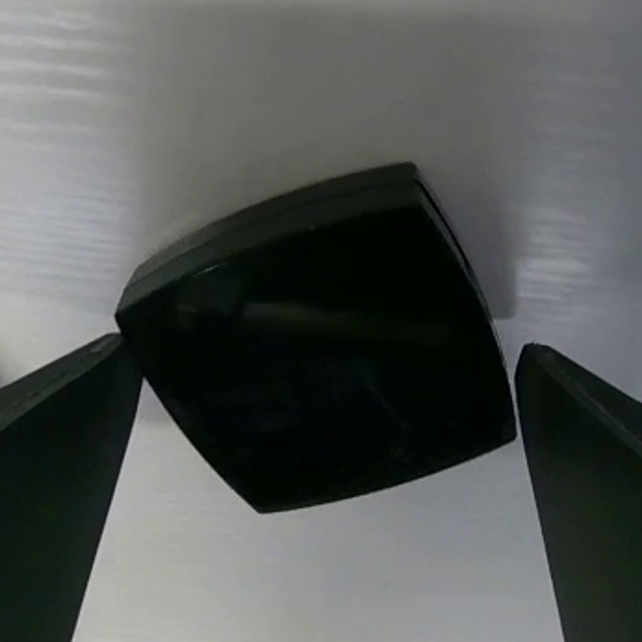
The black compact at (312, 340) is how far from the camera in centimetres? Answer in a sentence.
The depth is 13.9 centimetres.
